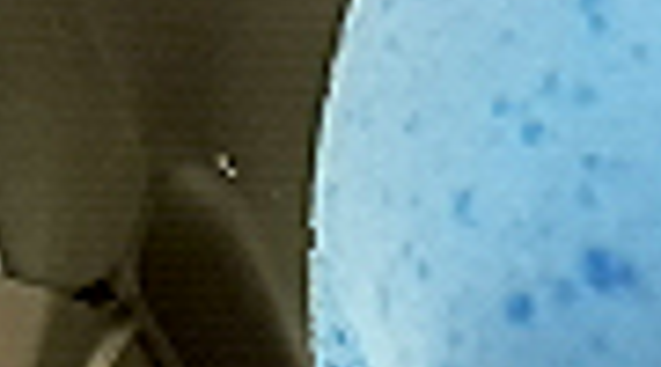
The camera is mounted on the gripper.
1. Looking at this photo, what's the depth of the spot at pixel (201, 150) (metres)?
That's 0.306 metres.
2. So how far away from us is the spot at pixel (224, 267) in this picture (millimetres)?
I'd estimate 299 millimetres.
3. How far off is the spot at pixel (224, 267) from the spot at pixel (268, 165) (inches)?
About 2.1 inches, straight-line.
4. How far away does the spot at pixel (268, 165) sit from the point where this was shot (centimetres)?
About 28.9 centimetres from the camera.
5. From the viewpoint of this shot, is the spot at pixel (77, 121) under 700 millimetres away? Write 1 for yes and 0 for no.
1
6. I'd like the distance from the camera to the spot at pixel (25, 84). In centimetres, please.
It's about 41.2 centimetres away.
